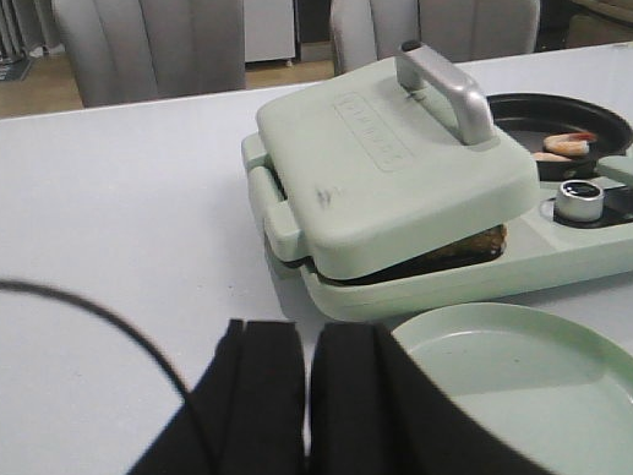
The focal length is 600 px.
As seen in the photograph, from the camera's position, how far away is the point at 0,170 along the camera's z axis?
70.5cm

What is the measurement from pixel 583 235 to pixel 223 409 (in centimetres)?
41.3

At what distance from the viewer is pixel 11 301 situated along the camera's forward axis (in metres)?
0.498

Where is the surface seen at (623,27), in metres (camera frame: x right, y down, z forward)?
(0.838, -0.573, 1.638)

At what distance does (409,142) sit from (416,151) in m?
0.014

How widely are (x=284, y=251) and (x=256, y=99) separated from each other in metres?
0.499

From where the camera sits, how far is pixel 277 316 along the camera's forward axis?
0.467m

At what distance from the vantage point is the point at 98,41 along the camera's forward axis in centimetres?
151.6

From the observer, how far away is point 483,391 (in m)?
0.394

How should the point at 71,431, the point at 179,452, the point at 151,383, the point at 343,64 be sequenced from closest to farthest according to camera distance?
1. the point at 179,452
2. the point at 71,431
3. the point at 151,383
4. the point at 343,64

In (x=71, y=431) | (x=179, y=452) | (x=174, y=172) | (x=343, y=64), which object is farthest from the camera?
(x=343, y=64)

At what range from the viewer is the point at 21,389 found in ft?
1.366

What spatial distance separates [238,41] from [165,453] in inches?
65.53

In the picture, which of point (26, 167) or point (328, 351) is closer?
point (328, 351)

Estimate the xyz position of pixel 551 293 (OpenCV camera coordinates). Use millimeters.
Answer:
(185, 44, 476)

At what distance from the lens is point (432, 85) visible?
1.458 ft

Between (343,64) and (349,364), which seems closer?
(349,364)

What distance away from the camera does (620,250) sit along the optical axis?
44.3cm

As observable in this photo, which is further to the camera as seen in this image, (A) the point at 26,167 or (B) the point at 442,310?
(A) the point at 26,167

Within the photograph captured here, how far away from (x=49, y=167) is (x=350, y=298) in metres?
0.468

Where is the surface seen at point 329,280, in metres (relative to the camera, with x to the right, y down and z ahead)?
(0.009, 0.030, 0.409)

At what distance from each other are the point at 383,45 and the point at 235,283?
101.6 centimetres

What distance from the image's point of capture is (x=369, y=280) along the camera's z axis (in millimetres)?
408
